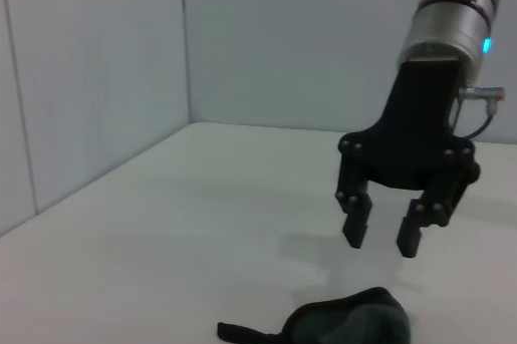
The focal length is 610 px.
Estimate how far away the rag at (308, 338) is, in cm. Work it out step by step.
Actual span ≈ 13.0 cm
Opposite edges: (219, 338), (410, 338)
Span in the image = 410 - 219 = 191 px
Depth = focal length * actual span / span in the image = 610 * 13.0 / 191 = 41.5 cm
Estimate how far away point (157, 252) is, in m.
0.561
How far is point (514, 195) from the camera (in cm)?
67.9
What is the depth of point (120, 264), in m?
0.541
